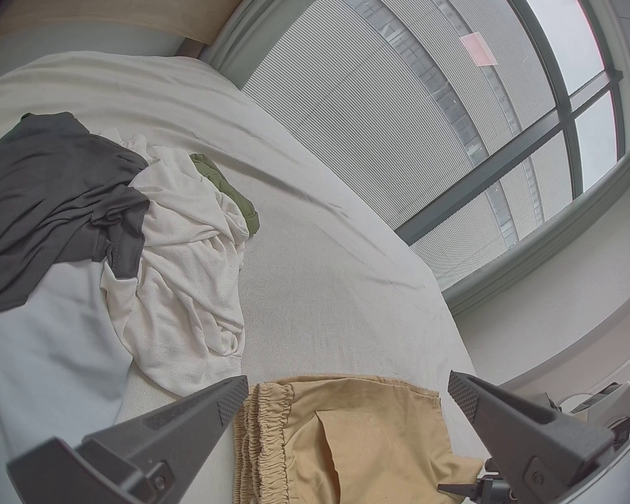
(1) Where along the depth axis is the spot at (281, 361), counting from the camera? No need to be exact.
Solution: Depth: 242 millimeters.
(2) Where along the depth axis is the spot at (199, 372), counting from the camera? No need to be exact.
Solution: Depth: 164 millimeters.
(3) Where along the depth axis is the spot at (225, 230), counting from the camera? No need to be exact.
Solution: Depth: 242 millimeters.
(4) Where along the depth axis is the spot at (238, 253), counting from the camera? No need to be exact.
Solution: Depth: 290 millimeters.
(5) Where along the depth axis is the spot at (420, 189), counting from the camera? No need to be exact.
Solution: Depth: 1279 millimeters.
